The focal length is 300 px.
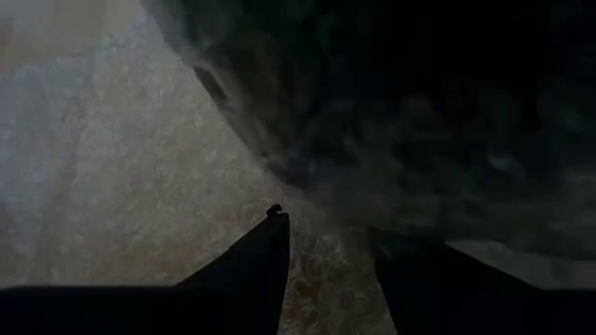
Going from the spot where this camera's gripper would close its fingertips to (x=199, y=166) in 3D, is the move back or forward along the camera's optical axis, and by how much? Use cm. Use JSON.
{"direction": "forward", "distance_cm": 2.9}

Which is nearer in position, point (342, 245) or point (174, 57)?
point (342, 245)

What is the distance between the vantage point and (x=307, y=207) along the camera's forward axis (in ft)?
0.39

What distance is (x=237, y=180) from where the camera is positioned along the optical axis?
0.13 m

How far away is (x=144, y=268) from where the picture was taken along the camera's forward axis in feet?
0.42

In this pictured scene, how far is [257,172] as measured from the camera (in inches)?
5.11

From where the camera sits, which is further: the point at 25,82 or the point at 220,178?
the point at 25,82

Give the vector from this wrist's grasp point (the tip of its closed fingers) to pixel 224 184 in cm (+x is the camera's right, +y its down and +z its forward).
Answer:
(-4.3, -1.3, 2.2)

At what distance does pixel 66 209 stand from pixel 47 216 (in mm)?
12

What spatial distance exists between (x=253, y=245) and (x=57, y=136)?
0.17 metres

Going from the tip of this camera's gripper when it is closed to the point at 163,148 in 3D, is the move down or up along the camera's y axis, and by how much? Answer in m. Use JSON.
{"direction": "up", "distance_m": 0.030}

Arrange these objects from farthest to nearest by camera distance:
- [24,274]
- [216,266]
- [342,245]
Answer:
[24,274], [342,245], [216,266]

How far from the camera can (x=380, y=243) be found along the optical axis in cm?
9.5

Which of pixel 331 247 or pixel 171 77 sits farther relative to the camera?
pixel 171 77

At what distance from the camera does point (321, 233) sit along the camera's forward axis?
0.11 metres

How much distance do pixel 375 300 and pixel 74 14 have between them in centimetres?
26.5

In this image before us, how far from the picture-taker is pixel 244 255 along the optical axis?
0.229ft

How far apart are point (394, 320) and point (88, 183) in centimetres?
15.6

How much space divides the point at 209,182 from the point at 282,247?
2.40 inches

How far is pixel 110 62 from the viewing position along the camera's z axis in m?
0.18

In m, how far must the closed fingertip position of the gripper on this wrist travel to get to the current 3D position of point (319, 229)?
0.006

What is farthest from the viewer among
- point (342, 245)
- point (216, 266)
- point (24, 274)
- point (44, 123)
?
point (44, 123)

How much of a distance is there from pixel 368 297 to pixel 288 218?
0.126 feet

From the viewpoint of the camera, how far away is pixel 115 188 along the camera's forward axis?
14.7 cm

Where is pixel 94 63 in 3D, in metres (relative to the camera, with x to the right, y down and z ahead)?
(-0.128, -0.066, 0.186)

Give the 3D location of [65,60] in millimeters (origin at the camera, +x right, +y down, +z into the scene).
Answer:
(-154, -72, 195)

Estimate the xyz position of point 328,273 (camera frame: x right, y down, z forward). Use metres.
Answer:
(0.010, 0.037, 0.109)
